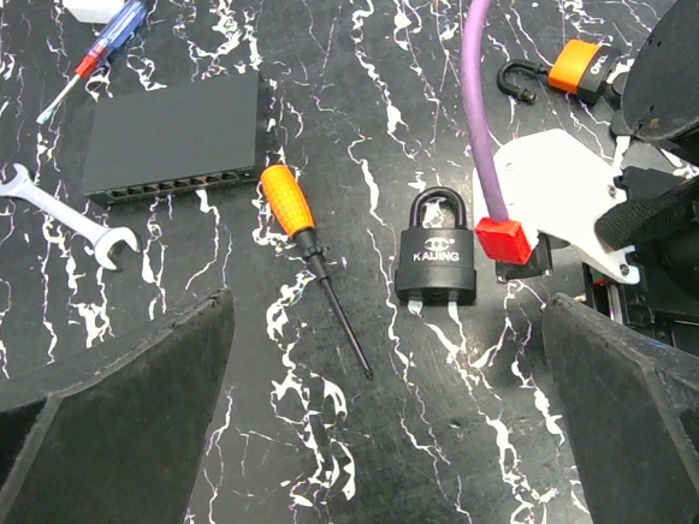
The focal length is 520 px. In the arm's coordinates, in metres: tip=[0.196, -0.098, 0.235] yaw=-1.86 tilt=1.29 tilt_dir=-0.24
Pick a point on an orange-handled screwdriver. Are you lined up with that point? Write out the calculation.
Orange-handled screwdriver: pixel (289, 206)
Going straight down, the gripper lands at: (446, 395)
Error right in the image ≈ -0.113 m
Error up in the image ≈ 0.139 m
Image right, in the arm's axes = (cos(yaw), sin(yaw)) = (cos(-1.86), sin(-1.86)) = (-0.285, -0.958)
Image up, in the arm's axes = (-sin(yaw), cos(yaw)) = (0.958, -0.285)
Move = error right × image right + error up × image up = -0.113 × (-0.285, -0.958) + 0.139 × (0.958, -0.285) = (0.165, 0.069) m
New position = tip + move = (0.196, -0.098) + (0.165, 0.069) = (0.361, -0.029) m
Length of the move = √(0.165² + 0.069²) = 0.179 m
Lined up (within 0.02 m)? 0.179 ≥ 0.02, so no
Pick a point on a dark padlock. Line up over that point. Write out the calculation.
Dark padlock: pixel (434, 277)
Going straight down, the gripper lands at: (446, 395)
Error right in the image ≈ -0.004 m
Error up in the image ≈ 0.075 m
Image right, in the arm's axes = (cos(yaw), sin(yaw)) = (cos(-1.86), sin(-1.86)) = (-0.285, -0.958)
Image up, in the arm's axes = (-sin(yaw), cos(yaw)) = (0.958, -0.285)
Move = error right × image right + error up × image up = -0.004 × (-0.285, -0.958) + 0.075 × (0.958, -0.285) = (0.073, -0.018) m
New position = tip + move = (0.196, -0.098) + (0.073, -0.018) = (0.269, -0.116) m
Length of the move = √(0.073² + (-0.018)²) = 0.075 m
Lined up already (within 0.02 m)? 0.075 ≥ 0.02, so no
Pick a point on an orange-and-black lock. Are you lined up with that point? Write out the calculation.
Orange-and-black lock: pixel (586, 60)
Going straight down, the gripper lands at: (446, 395)
Error right in the image ≈ 0.121 m
Error up in the image ≈ 0.249 m
Image right, in the arm's axes = (cos(yaw), sin(yaw)) = (cos(-1.86), sin(-1.86)) = (-0.285, -0.958)
Image up, in the arm's axes = (-sin(yaw), cos(yaw)) = (0.958, -0.285)
Move = error right × image right + error up × image up = 0.121 × (-0.285, -0.958) + 0.249 × (0.958, -0.285) = (0.204, -0.187) m
New position = tip + move = (0.196, -0.098) + (0.204, -0.187) = (0.400, -0.285) m
Length of the move = √(0.204² + (-0.187)²) = 0.277 m
Lined up (within 0.02 m)? 0.277 ≥ 0.02, so no
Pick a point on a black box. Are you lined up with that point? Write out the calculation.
Black box: pixel (179, 136)
Going straight down, the gripper lands at: (446, 395)
Error right in the image ≈ -0.217 m
Error up in the image ≈ 0.214 m
Image right, in the arm's axes = (cos(yaw), sin(yaw)) = (cos(-1.86), sin(-1.86)) = (-0.285, -0.958)
Image up, in the arm's axes = (-sin(yaw), cos(yaw)) = (0.958, -0.285)
Move = error right × image right + error up × image up = -0.217 × (-0.285, -0.958) + 0.214 × (0.958, -0.285) = (0.267, 0.147) m
New position = tip + move = (0.196, -0.098) + (0.267, 0.147) = (0.463, 0.049) m
Length of the move = √(0.267² + 0.147²) = 0.305 m
Lined up (within 0.02 m)? 0.305 ≥ 0.02, so no
